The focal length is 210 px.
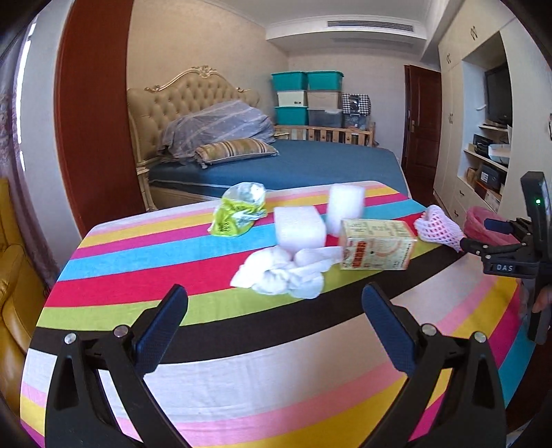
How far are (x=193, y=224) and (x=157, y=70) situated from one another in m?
2.084

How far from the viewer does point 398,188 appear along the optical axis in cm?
92.7

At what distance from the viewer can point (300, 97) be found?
3.023 metres

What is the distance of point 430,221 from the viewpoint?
27.1cm

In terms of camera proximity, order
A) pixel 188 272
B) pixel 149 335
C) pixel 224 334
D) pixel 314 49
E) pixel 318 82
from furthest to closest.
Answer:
1. pixel 314 49
2. pixel 318 82
3. pixel 188 272
4. pixel 224 334
5. pixel 149 335

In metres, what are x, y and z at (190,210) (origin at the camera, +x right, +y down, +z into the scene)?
(-0.184, -0.036, 0.434)

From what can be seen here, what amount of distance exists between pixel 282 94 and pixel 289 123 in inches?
21.91

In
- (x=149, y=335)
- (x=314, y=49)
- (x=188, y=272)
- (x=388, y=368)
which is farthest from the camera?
(x=314, y=49)

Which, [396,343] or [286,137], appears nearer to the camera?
[396,343]

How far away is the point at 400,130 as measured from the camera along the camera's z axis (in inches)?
125.79

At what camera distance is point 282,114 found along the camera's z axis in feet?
10.830

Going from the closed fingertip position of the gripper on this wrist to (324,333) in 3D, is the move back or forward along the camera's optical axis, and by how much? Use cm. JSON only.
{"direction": "forward", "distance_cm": 5.3}

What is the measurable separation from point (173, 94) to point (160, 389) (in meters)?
2.252

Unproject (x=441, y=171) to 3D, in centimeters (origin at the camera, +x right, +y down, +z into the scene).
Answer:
(212.1, -70.3, 204.2)

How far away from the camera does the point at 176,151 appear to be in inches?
57.60

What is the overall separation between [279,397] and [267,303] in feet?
0.351

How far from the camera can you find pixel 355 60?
291.0 cm

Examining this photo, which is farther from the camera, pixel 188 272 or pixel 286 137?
pixel 286 137

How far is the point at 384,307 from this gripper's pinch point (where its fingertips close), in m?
0.069

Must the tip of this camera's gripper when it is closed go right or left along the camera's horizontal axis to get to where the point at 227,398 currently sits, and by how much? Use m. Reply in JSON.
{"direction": "left", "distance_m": 0.039}

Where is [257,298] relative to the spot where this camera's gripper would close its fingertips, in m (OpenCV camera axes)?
(-0.020, 0.046, 0.097)

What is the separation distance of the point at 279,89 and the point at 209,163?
267.8cm

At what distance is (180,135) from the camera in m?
1.443

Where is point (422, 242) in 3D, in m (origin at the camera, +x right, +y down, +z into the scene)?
(0.253, 0.028, 0.302)

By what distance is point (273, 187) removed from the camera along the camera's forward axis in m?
1.093

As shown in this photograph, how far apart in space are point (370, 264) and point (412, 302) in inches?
2.99

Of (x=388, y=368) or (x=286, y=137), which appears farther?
(x=286, y=137)
